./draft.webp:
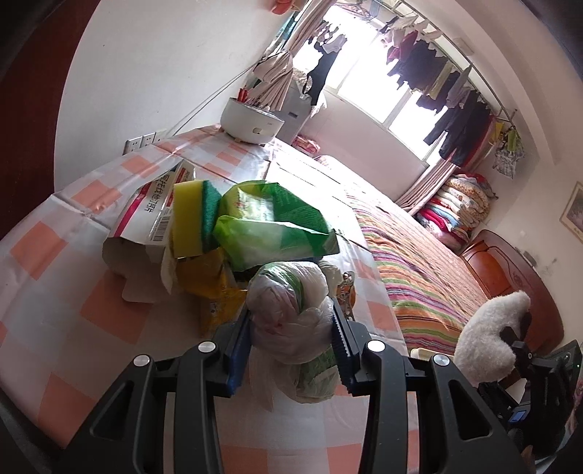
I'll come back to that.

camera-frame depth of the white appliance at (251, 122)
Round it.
~62 centimetres

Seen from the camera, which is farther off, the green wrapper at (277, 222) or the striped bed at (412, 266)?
The striped bed

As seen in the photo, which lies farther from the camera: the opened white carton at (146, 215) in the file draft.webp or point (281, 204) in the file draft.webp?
Point (281, 204) in the file draft.webp

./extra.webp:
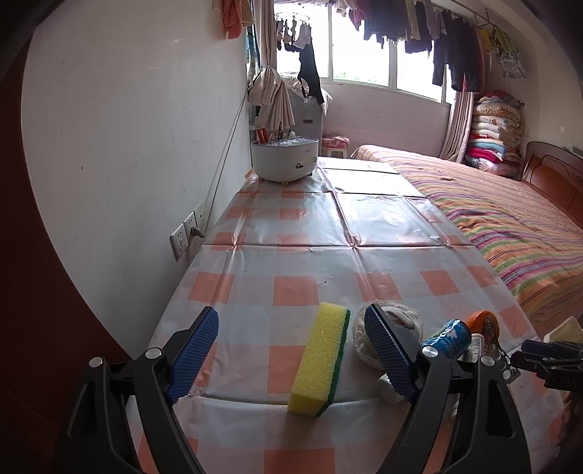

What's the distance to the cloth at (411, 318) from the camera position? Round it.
~20 centimetres

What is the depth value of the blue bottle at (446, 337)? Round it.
~17 centimetres

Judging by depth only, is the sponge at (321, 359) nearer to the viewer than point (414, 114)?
Yes

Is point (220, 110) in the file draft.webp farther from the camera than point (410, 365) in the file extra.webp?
Yes

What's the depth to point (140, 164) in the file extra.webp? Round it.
~43 centimetres

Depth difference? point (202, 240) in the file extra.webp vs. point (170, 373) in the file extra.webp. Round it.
~76 centimetres

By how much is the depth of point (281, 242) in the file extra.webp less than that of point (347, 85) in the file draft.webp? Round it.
177 centimetres

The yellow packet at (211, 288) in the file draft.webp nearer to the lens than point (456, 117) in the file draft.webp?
Yes

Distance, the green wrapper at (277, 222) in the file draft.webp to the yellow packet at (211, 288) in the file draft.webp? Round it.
~7 centimetres

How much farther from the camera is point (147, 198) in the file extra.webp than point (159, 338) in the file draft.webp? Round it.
33 centimetres

